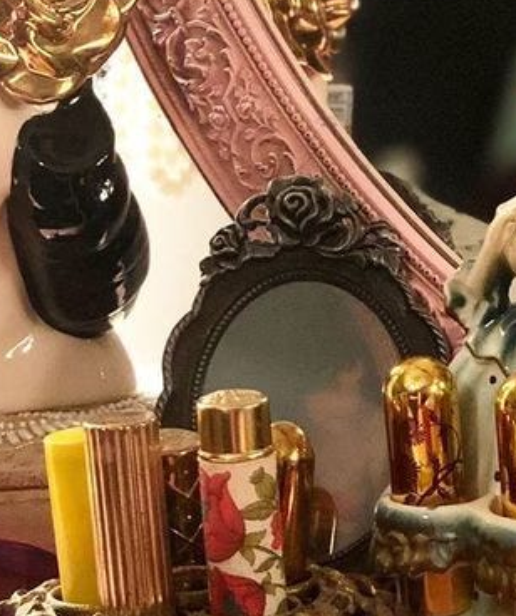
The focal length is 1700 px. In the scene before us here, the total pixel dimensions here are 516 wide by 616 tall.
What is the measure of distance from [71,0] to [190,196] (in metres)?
0.19

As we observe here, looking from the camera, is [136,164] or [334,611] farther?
[136,164]

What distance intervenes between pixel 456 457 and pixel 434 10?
0.94ft

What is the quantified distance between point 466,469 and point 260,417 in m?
0.09

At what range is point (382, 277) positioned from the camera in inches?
28.6

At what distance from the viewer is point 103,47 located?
81 cm

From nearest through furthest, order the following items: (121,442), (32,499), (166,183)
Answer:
(121,442)
(32,499)
(166,183)

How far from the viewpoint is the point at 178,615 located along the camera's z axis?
676mm

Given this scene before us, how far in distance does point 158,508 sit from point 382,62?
323mm

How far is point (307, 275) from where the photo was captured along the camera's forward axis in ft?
2.40

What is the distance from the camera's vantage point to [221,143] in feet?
3.01

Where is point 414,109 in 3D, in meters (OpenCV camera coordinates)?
(0.08, -0.10, 0.87)

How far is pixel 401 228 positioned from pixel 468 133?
6 centimetres

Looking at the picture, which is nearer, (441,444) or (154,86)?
(441,444)

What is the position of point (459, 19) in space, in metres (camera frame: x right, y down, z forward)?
(0.10, -0.15, 0.86)

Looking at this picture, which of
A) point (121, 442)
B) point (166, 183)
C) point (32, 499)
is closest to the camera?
point (121, 442)

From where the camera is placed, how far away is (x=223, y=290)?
0.74m

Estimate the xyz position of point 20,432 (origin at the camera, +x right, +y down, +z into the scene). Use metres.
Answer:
(-0.11, 0.06, 0.82)

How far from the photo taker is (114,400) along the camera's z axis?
2.87 feet

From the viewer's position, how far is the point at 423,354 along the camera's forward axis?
28.5 inches

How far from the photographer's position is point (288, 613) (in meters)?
0.65

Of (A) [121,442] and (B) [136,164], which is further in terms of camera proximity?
(B) [136,164]

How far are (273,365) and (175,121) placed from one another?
0.76 ft
